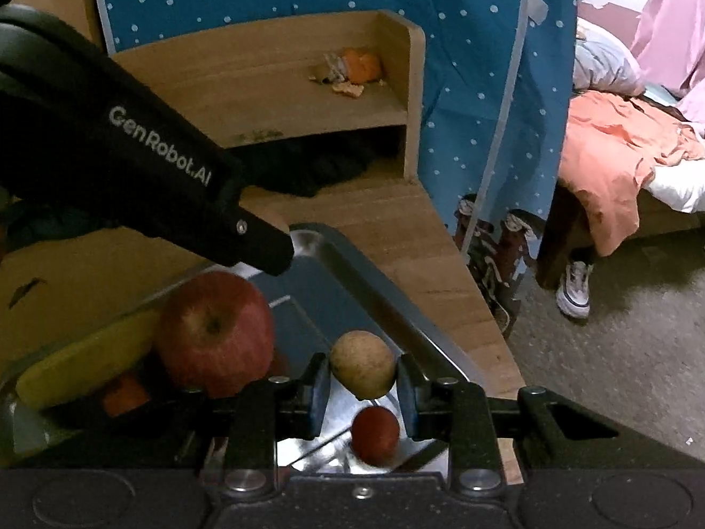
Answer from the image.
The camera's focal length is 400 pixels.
larger camera distance the small tan fruit at 363,364 or the large pink-red apple - the large pink-red apple
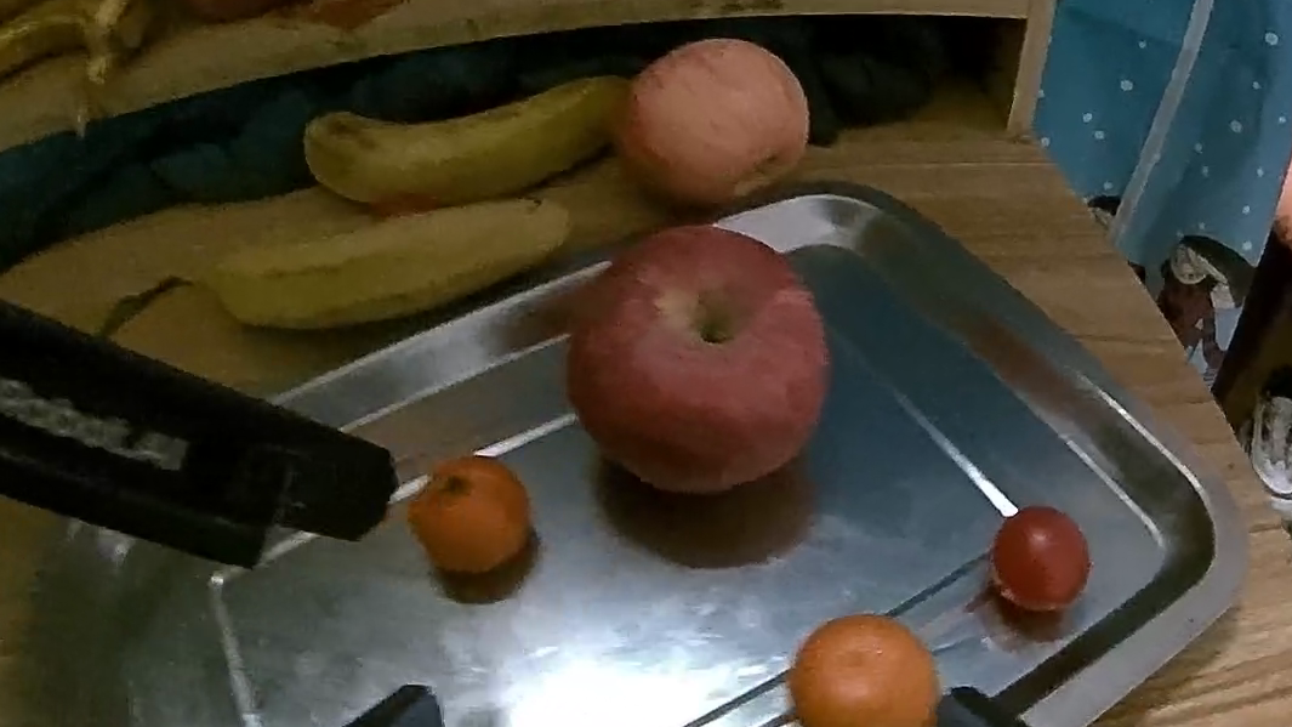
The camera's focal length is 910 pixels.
larger camera distance the banana at 392,268 or the red apple - the banana
